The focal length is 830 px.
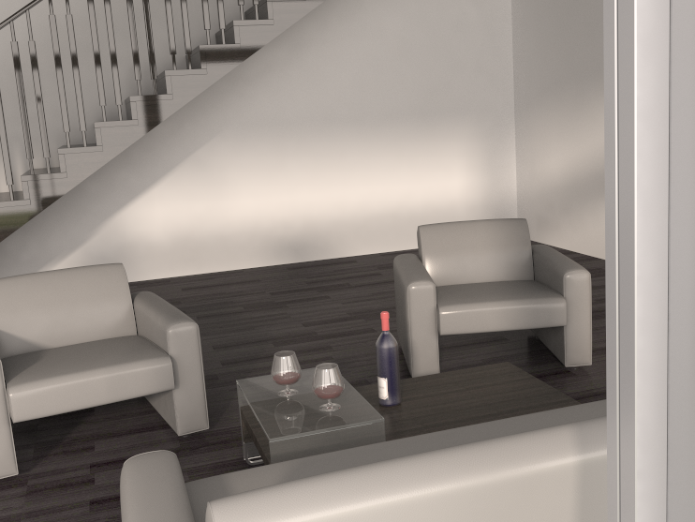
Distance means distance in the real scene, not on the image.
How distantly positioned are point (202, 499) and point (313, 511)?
0.78 metres

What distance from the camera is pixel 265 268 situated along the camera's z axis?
7.72 metres

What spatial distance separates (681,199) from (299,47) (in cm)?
682

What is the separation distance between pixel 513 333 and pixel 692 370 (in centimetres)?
394

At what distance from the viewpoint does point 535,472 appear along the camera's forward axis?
5.29ft

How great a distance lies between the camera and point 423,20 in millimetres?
7900

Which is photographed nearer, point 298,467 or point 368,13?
point 298,467

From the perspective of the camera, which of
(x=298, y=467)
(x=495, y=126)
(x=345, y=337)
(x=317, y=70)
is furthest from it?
(x=495, y=126)

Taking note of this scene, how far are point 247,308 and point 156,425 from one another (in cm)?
228

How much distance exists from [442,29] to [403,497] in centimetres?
701

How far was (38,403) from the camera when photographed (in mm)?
3321

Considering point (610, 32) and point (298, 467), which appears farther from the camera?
point (298, 467)

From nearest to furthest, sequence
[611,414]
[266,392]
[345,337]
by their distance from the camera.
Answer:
[611,414] → [266,392] → [345,337]

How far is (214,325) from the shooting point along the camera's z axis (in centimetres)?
572

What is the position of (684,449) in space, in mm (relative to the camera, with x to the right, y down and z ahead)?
(480, 268, 1161)

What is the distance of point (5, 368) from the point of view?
3.57 m

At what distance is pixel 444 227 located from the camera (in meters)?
4.78

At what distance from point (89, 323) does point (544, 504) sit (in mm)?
2871

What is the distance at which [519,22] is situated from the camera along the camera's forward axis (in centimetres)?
802

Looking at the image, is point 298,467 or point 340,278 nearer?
point 298,467

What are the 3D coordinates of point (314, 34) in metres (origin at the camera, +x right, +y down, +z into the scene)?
(-0.30, -2.07, 7.63)

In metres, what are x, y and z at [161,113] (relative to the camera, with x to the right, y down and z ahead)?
(-1.41, -1.12, 6.40)

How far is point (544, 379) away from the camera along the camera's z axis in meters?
4.15
